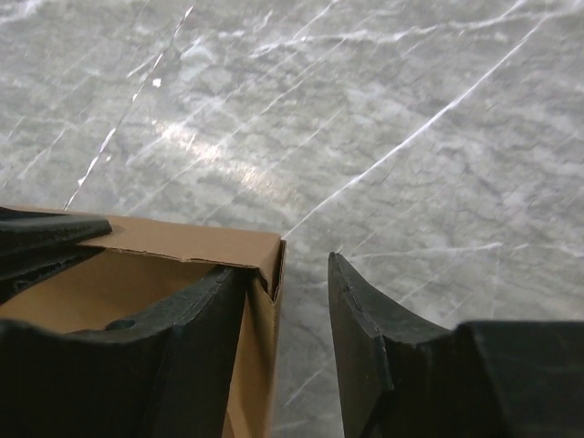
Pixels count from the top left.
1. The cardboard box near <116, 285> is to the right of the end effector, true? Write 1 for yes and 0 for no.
0
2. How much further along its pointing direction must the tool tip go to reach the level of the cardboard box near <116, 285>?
Around 0.3in forward.
